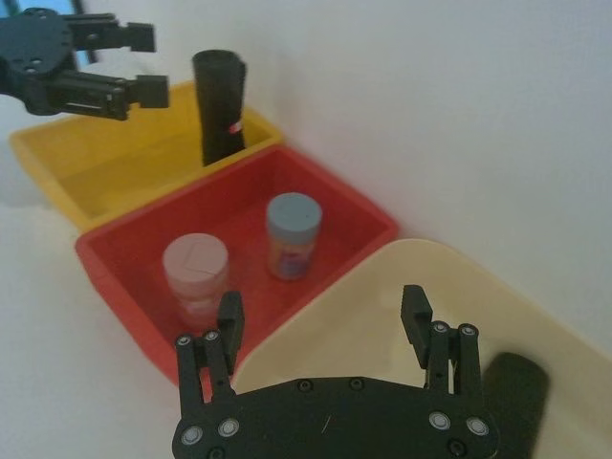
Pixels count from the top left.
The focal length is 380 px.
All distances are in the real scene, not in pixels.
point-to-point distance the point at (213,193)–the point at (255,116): 5.2in.
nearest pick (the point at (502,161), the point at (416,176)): The point at (502,161).
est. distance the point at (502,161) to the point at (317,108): 7.6in.
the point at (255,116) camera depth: 18.3in.
